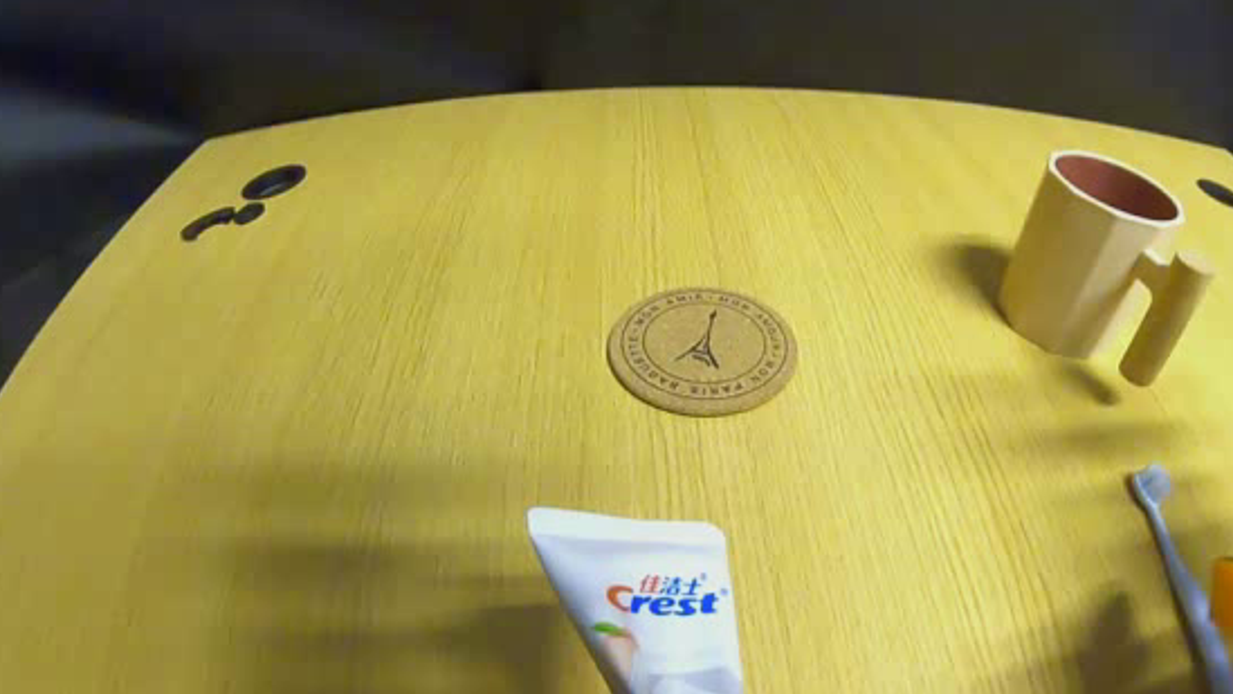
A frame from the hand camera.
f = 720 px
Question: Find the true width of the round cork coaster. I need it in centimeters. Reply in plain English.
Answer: My estimate is 9.1 centimeters.

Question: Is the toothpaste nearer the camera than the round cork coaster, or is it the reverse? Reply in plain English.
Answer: The closer one is the toothpaste.

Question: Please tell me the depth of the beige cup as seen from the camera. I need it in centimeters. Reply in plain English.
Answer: Close to 28.8 centimeters.

